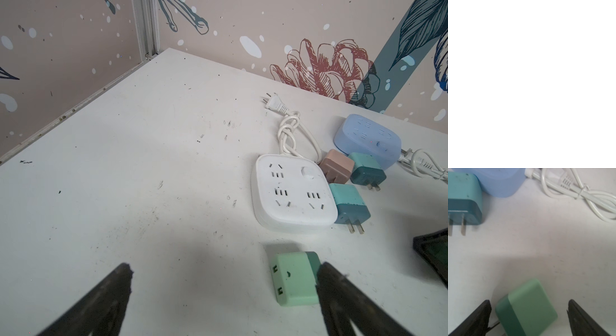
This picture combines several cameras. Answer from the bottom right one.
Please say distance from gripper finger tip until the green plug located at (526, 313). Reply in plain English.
Straight-line range from the fingertips to the green plug located at (526, 313): 1.1 cm.

